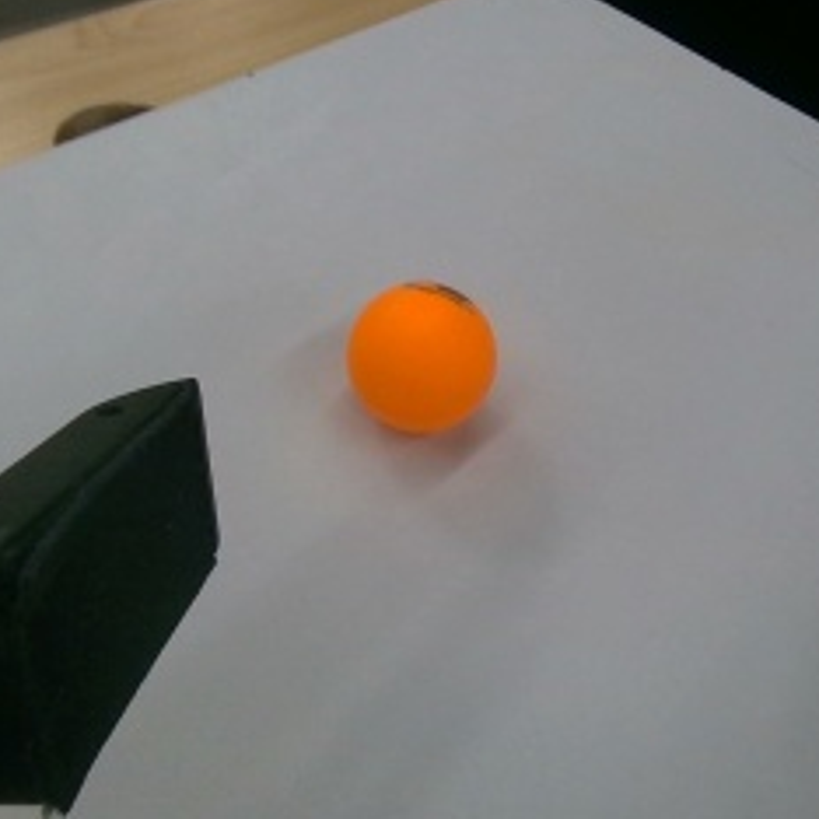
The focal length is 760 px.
Operator: To grasp the orange ball, what opening width is needed in millimetres? Leave out the unit.
Robot: 39
Operator: Please tell me the depth of the orange ball as seen from the camera. Give it in millimetres. Leave out the unit.
Robot: 193
